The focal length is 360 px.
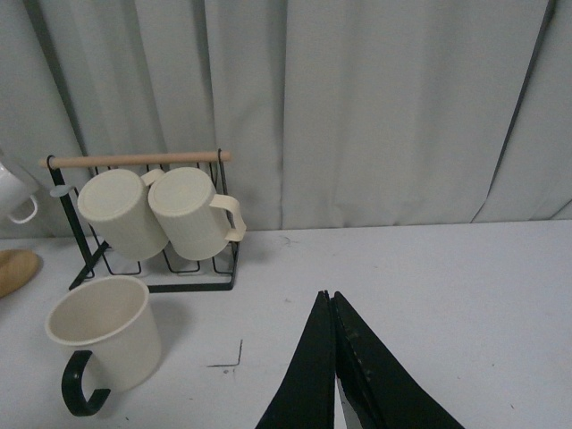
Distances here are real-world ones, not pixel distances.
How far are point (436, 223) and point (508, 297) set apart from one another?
0.18 meters

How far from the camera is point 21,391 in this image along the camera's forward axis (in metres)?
0.36

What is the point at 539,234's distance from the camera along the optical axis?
58.2cm

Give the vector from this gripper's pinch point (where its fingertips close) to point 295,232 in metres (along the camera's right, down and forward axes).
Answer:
(0.008, 0.001, 0.510)

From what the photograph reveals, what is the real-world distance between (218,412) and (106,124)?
387 millimetres

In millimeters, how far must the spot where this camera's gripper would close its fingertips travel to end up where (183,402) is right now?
316

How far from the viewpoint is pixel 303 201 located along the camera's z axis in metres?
0.57

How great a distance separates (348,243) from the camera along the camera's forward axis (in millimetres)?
579

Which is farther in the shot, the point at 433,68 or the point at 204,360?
the point at 433,68

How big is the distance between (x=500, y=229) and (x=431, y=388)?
0.36 m

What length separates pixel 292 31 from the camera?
1.353 ft

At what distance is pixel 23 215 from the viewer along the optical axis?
1.674 feet

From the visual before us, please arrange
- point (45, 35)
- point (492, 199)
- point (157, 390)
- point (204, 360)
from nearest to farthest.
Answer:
point (157, 390)
point (204, 360)
point (45, 35)
point (492, 199)

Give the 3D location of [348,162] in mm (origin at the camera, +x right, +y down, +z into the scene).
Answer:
(91, -84, 526)

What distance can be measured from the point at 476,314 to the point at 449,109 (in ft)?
0.89

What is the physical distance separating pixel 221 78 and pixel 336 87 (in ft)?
0.48

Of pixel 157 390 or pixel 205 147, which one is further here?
pixel 205 147

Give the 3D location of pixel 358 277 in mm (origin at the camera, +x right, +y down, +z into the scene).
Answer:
(103, 83, 506)

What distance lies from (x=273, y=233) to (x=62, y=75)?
38.0 cm

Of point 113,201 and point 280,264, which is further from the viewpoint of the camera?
point 280,264

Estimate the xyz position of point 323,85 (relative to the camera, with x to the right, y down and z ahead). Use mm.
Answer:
(47, -170, 451)

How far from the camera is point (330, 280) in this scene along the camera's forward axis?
502 mm

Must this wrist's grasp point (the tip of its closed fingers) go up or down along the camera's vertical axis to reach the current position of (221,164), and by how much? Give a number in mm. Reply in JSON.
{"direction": "up", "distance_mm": 92}

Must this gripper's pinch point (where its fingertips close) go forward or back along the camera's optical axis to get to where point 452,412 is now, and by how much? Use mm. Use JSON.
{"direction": "forward", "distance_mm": 235}

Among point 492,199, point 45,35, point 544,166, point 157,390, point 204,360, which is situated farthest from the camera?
point 492,199

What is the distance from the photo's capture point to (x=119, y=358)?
0.33 meters

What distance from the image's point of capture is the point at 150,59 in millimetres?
432
